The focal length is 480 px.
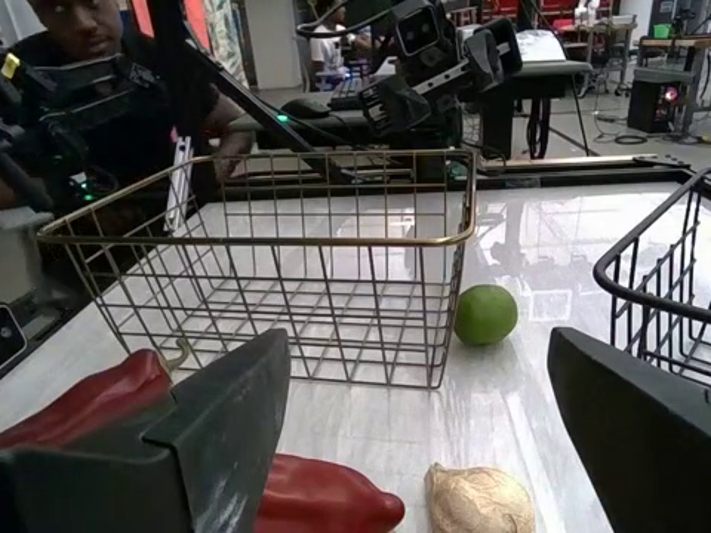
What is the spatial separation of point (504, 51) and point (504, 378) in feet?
1.213

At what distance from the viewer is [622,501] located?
8.0cm

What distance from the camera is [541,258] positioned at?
1.704 ft

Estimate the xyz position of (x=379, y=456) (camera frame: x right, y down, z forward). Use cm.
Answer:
(1.5, 11.4, 28.6)

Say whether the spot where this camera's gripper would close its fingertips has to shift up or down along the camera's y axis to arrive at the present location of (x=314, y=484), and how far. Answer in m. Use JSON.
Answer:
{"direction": "down", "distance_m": 0.091}

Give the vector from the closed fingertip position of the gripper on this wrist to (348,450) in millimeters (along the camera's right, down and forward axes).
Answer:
(-18, 94, 185)

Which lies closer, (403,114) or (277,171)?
(403,114)

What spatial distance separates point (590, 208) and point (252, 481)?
0.672 m

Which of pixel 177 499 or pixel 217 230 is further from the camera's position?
pixel 217 230

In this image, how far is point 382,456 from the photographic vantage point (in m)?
0.286

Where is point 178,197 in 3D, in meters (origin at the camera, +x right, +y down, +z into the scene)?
(-0.259, -0.101, 0.716)

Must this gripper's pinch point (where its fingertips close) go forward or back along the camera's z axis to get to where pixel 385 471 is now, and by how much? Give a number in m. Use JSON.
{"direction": "forward", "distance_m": 0.168}

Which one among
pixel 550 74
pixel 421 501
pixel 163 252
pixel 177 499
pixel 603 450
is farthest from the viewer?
pixel 550 74

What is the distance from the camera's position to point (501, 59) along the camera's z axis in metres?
0.528

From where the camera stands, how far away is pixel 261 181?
83.6 centimetres

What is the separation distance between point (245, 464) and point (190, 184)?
0.771 metres

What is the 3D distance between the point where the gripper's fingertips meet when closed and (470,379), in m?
0.254

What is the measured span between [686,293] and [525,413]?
0.231 metres

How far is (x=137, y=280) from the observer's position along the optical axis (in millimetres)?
549

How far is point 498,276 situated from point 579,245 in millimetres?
128

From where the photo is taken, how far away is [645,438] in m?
0.074

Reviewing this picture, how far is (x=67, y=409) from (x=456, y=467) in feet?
0.791

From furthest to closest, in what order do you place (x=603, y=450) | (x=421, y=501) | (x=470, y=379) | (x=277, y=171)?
1. (x=277, y=171)
2. (x=470, y=379)
3. (x=421, y=501)
4. (x=603, y=450)

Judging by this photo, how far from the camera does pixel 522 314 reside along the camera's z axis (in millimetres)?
418

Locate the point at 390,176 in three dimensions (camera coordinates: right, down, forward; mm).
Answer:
(57, -145, 778)

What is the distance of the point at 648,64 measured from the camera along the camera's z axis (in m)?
3.459

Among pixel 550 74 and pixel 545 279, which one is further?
pixel 550 74
